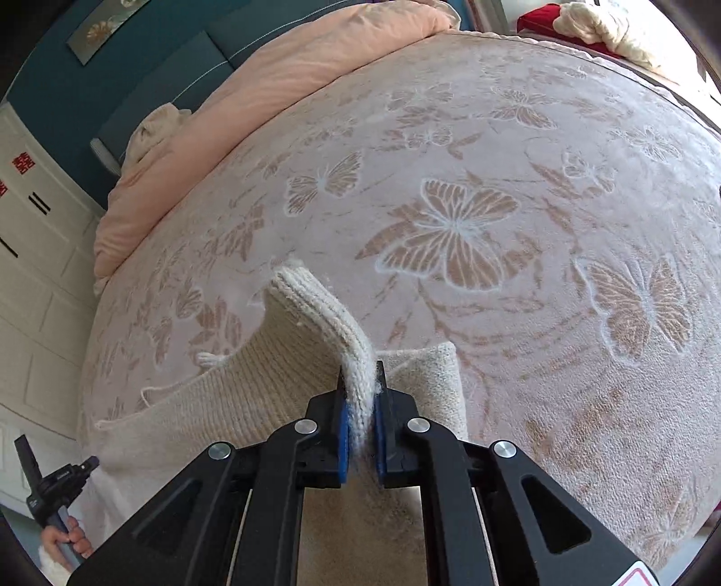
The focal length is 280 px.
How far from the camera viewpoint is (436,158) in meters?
0.283

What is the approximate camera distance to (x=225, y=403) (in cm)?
18.6

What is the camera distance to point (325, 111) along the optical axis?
524 mm

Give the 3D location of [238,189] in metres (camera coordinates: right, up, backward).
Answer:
(-0.241, 0.224, -0.472)

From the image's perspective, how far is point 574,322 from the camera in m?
0.147

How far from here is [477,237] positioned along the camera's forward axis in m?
0.211

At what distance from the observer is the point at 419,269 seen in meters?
0.219

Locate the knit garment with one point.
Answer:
(312, 343)

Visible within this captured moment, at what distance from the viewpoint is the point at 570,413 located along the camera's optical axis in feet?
0.404

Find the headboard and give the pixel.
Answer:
[197, 66]

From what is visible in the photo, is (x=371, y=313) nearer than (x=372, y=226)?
Yes

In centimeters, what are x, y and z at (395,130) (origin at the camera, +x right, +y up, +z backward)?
(4.9, 25.8, -35.4)

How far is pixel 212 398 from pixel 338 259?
168 mm

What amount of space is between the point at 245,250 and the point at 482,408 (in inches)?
12.79

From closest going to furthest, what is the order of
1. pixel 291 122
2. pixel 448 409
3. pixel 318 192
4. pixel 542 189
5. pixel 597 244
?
pixel 448 409
pixel 597 244
pixel 542 189
pixel 318 192
pixel 291 122

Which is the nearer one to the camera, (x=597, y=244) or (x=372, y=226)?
(x=597, y=244)

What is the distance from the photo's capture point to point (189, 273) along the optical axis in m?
0.392

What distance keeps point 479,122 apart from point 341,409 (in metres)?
0.384

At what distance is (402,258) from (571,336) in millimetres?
147
